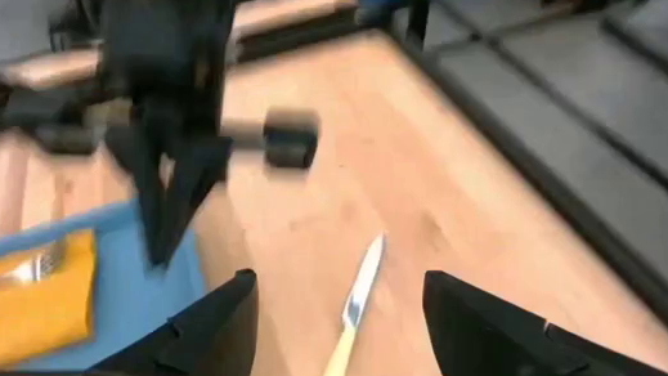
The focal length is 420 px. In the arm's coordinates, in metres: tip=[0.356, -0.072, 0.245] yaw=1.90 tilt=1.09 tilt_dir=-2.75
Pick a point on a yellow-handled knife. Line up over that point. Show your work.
Yellow-handled knife: at (345, 332)
Spot straight below the gripper: below the picture
Gap right in the picture ~ 0.001 m
Gap up in the picture ~ 0.099 m
Picture right, in the arm's axes = (cos(yaw), sin(yaw)) = (cos(1.90), sin(1.90)) = (-0.323, 0.946)
Picture up, in the arm's axes = (-sin(yaw), cos(yaw)) = (-0.946, -0.323)
Move = gap right * picture right + gap up * picture up = 0.001 * (-0.323, 0.946) + 0.099 * (-0.946, -0.323) = (-0.094, -0.031) m
Target = tip + move = (0.356, -0.072) + (-0.094, -0.031) = (0.262, -0.103) m
Length of the move = sqrt((-0.094)**2 + (-0.031)**2) = 0.099 m
Lined up already (within 0.02 m)? 0.099 >= 0.02, so no
